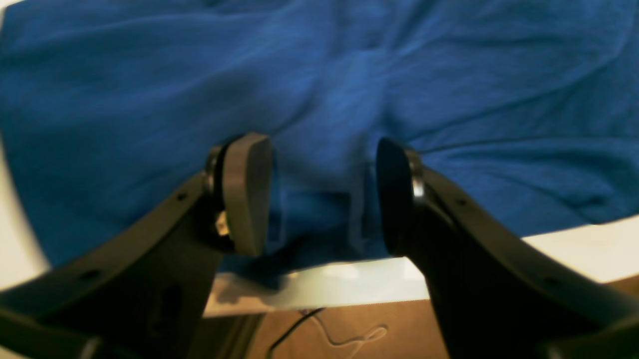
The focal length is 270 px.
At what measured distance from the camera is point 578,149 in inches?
6.97

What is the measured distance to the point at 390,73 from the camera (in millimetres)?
170

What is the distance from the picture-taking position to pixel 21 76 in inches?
6.71

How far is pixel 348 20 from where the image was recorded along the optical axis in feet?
0.544

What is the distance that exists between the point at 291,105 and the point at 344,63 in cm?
4.2

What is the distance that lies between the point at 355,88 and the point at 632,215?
214mm

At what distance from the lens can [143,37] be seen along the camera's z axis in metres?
0.166

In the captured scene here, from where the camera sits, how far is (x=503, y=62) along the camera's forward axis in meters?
0.169

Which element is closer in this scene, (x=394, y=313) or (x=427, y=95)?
(x=427, y=95)

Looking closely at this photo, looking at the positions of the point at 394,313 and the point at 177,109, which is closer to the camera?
the point at 177,109

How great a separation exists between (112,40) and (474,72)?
224mm

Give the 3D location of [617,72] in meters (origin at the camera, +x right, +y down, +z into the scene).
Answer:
(0.189, -0.068, 0.170)

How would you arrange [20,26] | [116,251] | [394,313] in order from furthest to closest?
[394,313], [20,26], [116,251]

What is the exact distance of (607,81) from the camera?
17.1 centimetres

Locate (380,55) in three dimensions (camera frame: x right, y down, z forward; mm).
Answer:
(38, -77, 169)

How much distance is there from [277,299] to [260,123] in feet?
0.420

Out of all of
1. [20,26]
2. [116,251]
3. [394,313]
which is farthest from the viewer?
[394,313]

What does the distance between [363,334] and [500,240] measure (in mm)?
1120

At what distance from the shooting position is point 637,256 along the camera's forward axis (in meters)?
0.197

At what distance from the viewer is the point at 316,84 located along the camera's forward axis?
170 millimetres

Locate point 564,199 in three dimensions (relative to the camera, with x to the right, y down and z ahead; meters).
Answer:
(0.166, 0.013, 0.184)

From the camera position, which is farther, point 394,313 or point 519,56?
point 394,313

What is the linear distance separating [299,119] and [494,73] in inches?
4.90
